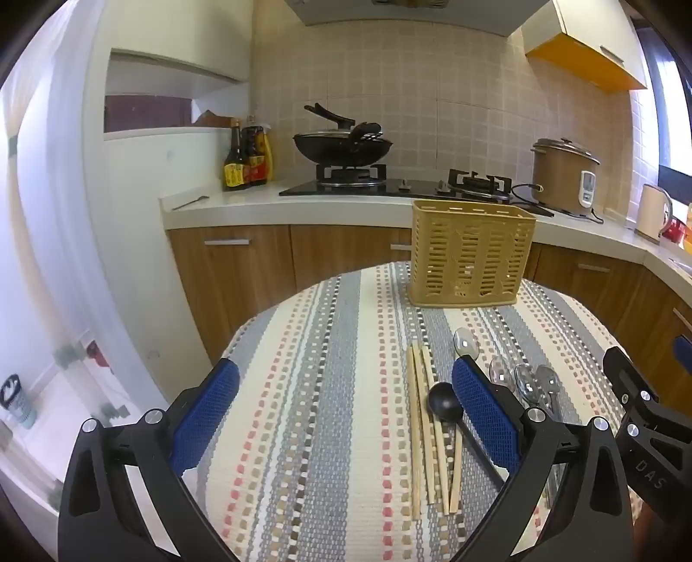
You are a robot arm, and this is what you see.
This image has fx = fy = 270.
Operator: Could you estimate how far the spot at 241,171 is from the camera (cm)? Just the number.
Robot: 80.9
Operator: Could you estimate how far the spot at 325,410 is from the camera (cm)? Just the number.
Robot: 23.7
Operator: Could you estimate how far the spot at 195,223 is from the camera (cm)? Just the number.
Robot: 60.6
Operator: Could you estimate how far the spot at 125,291 is from the camera (cm)? Just the number.
Robot: 49.8
Operator: Could you estimate how far the spot at 250,123 is from the camera (cm)? Just the number.
Robot: 84.3
Operator: Could you estimate how far the spot at 376,479 is from the camera (cm)? Just the number.
Robot: 17.2
Operator: In this picture, how far from the camera is the spot at 176,270 (cm)? Just the number.
Robot: 69.3
